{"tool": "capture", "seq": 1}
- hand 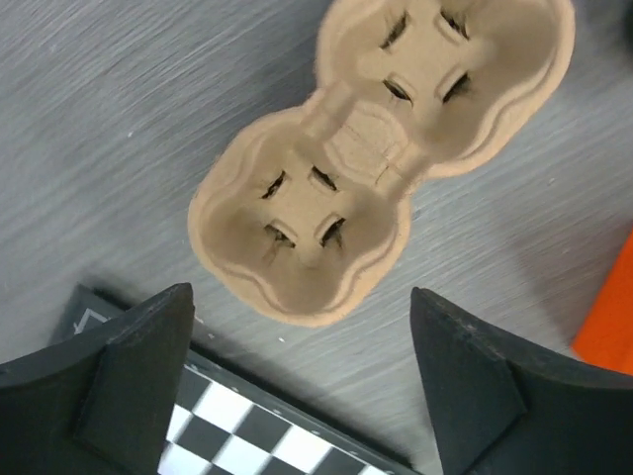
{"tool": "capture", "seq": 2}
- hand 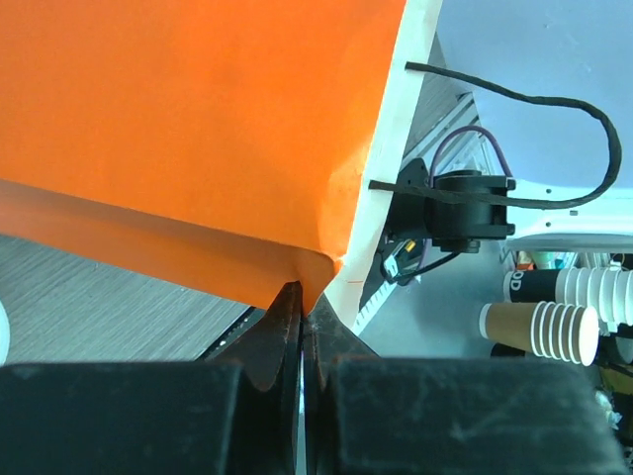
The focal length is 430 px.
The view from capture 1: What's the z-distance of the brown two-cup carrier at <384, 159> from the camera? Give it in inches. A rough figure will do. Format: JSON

{"value_in": 8}

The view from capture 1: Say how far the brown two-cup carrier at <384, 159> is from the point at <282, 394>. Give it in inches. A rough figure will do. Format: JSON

{"value_in": 9}

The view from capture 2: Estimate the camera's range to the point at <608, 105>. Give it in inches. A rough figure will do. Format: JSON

{"value_in": 24}

